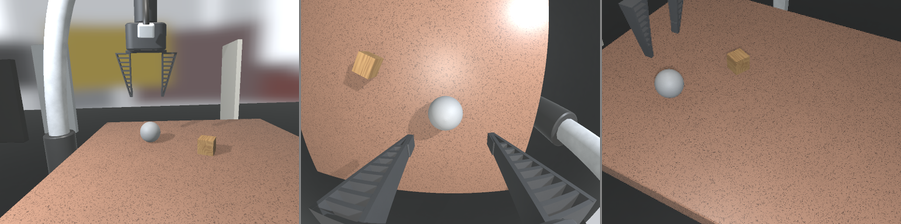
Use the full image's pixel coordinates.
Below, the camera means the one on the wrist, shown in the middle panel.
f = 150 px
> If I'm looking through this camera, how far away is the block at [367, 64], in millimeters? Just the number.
207
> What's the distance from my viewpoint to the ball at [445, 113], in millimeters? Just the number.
219
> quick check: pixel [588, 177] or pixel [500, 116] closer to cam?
pixel [500, 116]
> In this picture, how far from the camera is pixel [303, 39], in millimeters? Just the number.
203
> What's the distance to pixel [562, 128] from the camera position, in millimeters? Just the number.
266
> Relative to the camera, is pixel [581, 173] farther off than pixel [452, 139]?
yes
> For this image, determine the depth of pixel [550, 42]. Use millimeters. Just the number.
833
